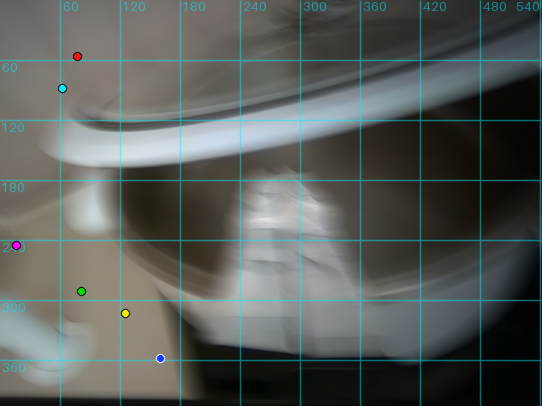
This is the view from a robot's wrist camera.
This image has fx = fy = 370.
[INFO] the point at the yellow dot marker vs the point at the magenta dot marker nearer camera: the point at the yellow dot marker
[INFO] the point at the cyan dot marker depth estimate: 415 mm
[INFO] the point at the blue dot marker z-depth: 287 mm
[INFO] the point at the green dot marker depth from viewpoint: 353 mm
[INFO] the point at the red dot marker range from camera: 402 mm
